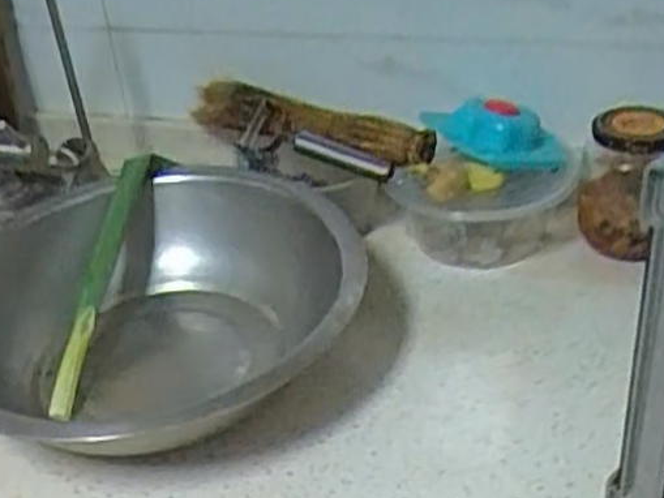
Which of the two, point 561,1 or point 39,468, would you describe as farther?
point 561,1

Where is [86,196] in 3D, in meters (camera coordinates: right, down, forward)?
(-0.219, -0.047, 0.794)

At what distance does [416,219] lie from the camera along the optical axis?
0.805 meters

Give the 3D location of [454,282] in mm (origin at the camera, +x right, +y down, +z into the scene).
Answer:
(105, 29, 785)

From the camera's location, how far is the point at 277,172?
0.816 metres

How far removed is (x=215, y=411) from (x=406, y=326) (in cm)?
23.0

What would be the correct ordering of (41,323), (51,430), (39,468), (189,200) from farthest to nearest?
1. (189,200)
2. (41,323)
3. (39,468)
4. (51,430)

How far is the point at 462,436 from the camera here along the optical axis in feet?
2.102

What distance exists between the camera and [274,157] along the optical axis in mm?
822

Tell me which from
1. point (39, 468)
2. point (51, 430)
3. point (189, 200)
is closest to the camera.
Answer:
point (51, 430)

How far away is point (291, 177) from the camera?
2.631ft

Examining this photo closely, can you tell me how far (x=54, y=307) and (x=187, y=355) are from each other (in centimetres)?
11.8

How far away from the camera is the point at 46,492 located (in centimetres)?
63.8

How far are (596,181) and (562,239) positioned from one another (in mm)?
68

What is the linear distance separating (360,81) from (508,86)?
0.149m

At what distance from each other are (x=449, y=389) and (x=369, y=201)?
0.200 meters

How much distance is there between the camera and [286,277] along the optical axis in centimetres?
76.6

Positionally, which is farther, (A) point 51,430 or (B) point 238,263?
(B) point 238,263

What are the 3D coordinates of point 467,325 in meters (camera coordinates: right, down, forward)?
(0.109, 0.062, 0.736)

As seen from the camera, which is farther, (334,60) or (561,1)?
(334,60)

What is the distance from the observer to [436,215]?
0.758 meters

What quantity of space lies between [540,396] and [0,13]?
0.786 metres

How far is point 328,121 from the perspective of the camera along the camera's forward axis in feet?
2.517
